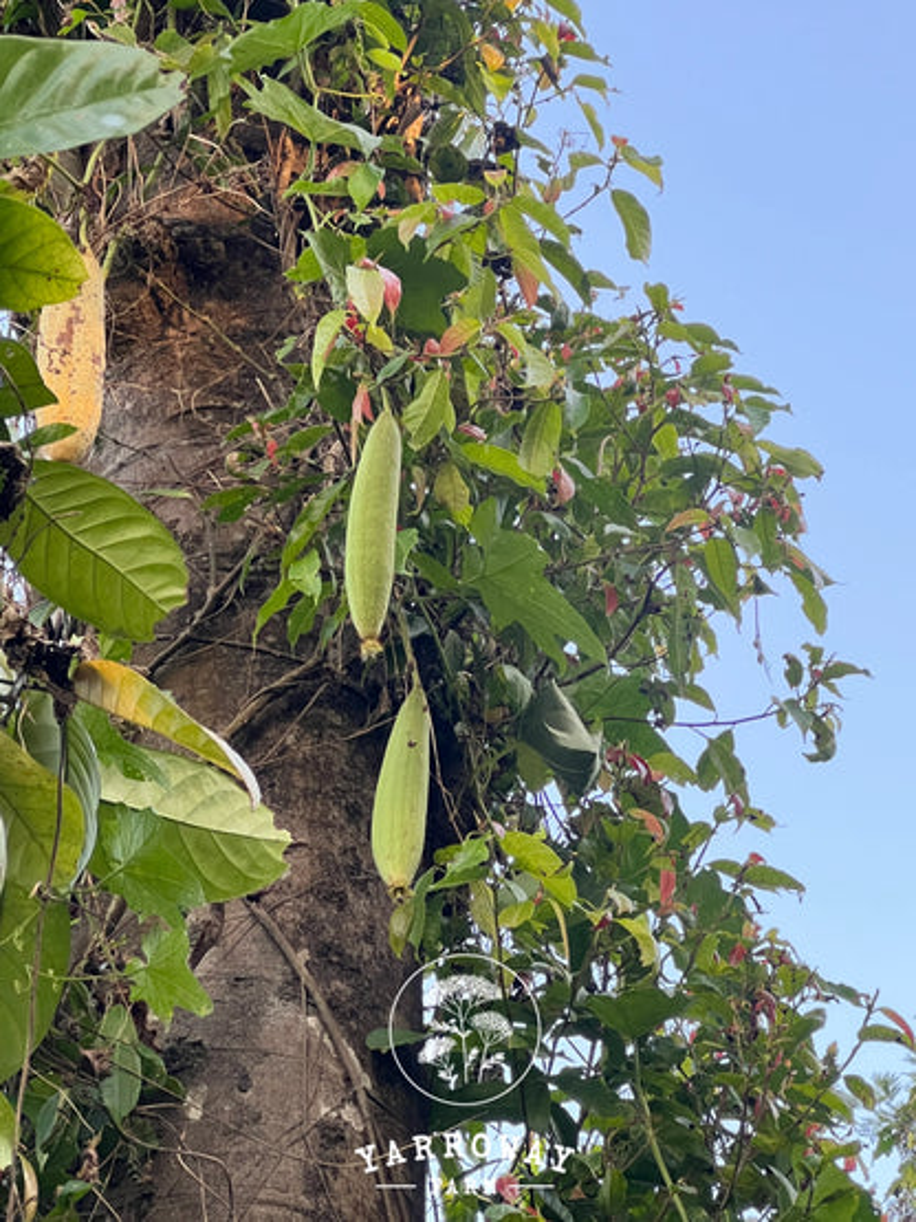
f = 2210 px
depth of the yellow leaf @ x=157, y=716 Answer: Estimated at 1.60 metres.
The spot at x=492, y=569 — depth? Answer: It's about 2.15 metres away.
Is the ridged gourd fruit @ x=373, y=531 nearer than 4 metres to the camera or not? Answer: Yep
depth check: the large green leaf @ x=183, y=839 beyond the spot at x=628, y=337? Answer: Nope
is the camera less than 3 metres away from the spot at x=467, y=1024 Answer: Yep
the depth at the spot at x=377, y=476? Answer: The depth is 1.85 metres.
